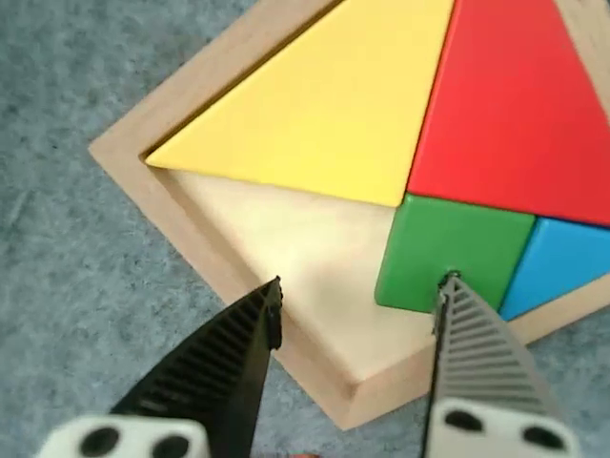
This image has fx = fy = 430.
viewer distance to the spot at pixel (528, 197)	4.4 inches.
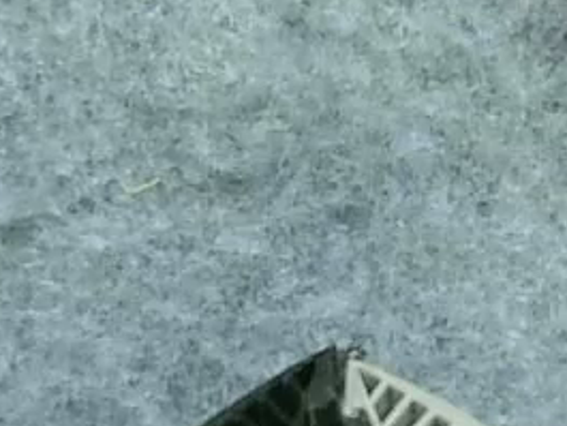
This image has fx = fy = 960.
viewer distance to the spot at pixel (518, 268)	5.1 inches.
